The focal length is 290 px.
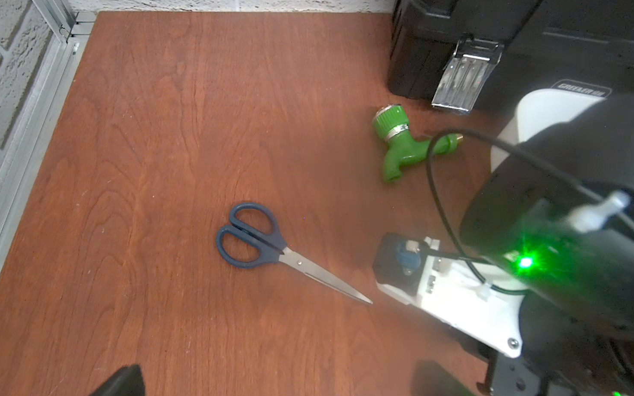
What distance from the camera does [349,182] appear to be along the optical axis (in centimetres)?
34.9

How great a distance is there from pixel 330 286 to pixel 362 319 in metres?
0.041

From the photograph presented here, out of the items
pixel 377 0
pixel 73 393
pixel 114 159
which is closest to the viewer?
pixel 73 393

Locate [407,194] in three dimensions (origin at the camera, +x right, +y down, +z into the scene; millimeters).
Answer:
(101, -2, 351)

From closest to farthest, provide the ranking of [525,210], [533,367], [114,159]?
[525,210] → [533,367] → [114,159]

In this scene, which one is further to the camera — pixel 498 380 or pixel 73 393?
pixel 73 393

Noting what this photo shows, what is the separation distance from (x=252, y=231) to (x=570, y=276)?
9.40 inches

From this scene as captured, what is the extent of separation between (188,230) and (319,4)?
1.365 ft

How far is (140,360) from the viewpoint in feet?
0.782

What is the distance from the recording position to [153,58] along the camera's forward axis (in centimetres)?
40.2

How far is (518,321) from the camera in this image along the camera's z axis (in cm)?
17.8

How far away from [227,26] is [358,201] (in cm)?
33.7

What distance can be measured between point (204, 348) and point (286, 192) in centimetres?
17.1

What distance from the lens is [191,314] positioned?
0.261 meters

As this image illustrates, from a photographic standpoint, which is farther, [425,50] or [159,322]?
[425,50]

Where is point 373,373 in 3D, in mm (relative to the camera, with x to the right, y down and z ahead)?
(49, 149, 265)

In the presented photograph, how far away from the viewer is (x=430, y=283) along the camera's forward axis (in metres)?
0.182

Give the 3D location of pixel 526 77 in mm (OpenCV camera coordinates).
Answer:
(236, -128, 371)

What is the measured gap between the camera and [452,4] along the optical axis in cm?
31.4

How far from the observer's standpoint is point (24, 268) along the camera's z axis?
0.846ft

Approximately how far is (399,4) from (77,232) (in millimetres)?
511

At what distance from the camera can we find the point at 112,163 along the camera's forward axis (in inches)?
12.59

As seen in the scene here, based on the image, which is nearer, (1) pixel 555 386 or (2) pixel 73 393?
(1) pixel 555 386
